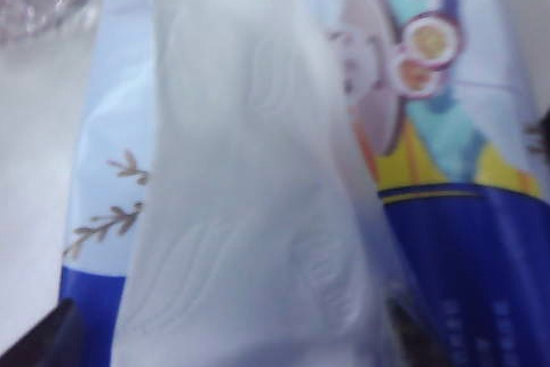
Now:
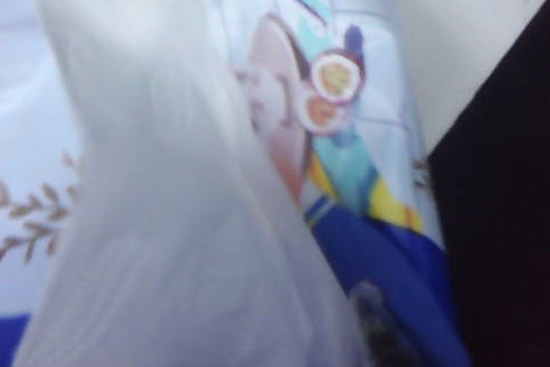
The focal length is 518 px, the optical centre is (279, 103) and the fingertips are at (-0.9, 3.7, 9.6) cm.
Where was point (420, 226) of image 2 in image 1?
[536, 191]
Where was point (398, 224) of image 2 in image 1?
[512, 189]
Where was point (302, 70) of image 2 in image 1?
[394, 33]
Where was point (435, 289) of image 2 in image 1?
out of view
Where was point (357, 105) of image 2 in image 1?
[456, 69]
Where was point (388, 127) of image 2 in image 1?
[492, 90]
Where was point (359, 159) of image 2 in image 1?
[461, 124]
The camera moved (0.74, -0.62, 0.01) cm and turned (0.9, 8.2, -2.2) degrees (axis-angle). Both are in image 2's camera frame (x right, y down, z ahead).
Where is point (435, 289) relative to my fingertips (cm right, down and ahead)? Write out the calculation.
Match in image 1: out of view, so can't triangulate
Estimated depth ≈ 9.8 cm
Right of the camera = (x - centre x) * depth / focal length = (435 - 279) * 9.8 / 518 = 3.0 cm
Down from the camera = (y - centre y) * depth / focal length = (289 - 103) * 9.8 / 518 = 3.5 cm
From the fingertips = (right, down, depth) - fingertips = (3.0, 3.5, 9.8) - (-0.9, 3.7, 9.6) = (3.9, -0.2, 0.2) cm
Would closing now pinch that exact spot? maybe
